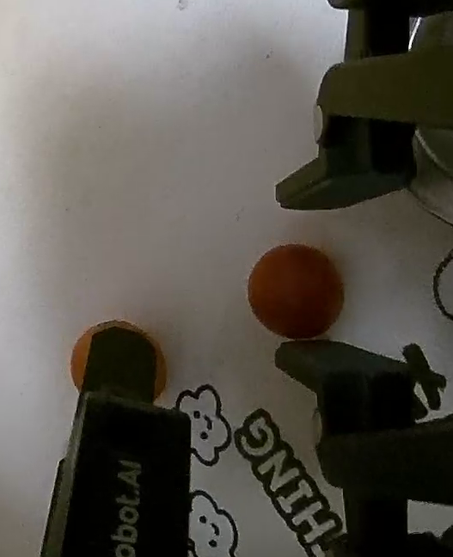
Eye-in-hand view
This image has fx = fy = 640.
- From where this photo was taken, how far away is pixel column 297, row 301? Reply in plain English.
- Around 6.4 inches.
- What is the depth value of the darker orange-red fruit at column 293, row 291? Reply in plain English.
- Roughly 6.4 inches from the viewpoint.
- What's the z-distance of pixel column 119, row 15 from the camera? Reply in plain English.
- It's about 8.8 inches away.
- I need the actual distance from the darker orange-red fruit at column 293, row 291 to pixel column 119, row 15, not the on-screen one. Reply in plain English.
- Just about 5.1 inches.
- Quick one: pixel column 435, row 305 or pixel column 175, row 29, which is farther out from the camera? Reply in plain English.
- Pixel column 175, row 29 sits farther back.
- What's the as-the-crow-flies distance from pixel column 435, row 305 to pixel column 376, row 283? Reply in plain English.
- roughly 0.7 inches
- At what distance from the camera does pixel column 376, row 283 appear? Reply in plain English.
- Estimated at 6.7 inches.
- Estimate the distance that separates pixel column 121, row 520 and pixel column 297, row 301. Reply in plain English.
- Estimated: 3.2 inches.
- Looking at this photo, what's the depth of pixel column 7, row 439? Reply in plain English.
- It's roughly 9.6 inches from the lens.
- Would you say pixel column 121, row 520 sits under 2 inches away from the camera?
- No
